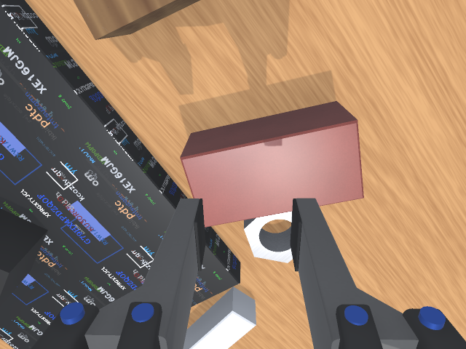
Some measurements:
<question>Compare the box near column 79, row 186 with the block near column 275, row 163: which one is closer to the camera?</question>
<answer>The block</answer>
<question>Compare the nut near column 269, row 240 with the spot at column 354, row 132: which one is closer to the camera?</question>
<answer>The spot at column 354, row 132</answer>
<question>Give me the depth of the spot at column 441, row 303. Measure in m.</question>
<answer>0.255 m</answer>
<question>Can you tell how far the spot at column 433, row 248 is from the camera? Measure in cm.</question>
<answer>23.3 cm</answer>
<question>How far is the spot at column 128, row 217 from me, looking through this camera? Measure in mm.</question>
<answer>202 mm</answer>
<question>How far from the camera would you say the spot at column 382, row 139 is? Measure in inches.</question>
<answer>7.9 in</answer>
